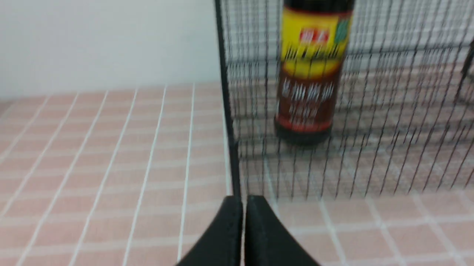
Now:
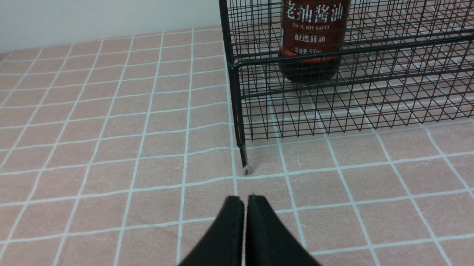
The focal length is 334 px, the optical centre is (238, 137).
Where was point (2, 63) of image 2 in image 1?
[7, 110]
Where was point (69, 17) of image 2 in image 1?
[77, 70]
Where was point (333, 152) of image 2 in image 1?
[325, 213]
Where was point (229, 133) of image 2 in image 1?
[227, 189]
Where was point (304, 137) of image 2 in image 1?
[298, 198]
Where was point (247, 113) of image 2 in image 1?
[244, 170]
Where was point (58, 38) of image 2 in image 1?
[64, 88]
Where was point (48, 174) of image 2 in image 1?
[48, 226]
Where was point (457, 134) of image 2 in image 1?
[441, 199]
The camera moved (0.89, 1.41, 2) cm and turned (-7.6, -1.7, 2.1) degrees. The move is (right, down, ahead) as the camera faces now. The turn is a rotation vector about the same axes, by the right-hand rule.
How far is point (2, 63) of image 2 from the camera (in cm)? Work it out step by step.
Same point in image 1: (7, 110)
Lens distortion: small
Corrected for the turn = (7, 110) rotated by (7.6, 1.7, -2.1) degrees = (16, 74)
Shift in x = 16 - 2 = 14 px
Pixels from centre = 16 - 238 = -222 px
Depth = (focal length * move right - pixels from centre * move ahead) / shift = (334 * 0.89 - (-222) * 2) / 14 = (297.26 - (-444)) / 14 = 741.26 / 14 = 52.9 cm
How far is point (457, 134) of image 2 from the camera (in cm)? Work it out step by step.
Same point in image 1: (441, 199)
Lens distortion: small
Corrected for the turn = (441, 199) rotated by (7.6, 1.7, -2.1) degrees = (453, 147)
Shift in y = 147 - 134 = 13 px
Pixels from centre = 147 - 137 = 10 px
Depth = (focal length * move down - pixels from centre * move ahead) / shift = (334 * 1.41 - 10 * 2) / 13 = (470.94 - 20) / 13 = 450.94 / 13 = 34.7 cm
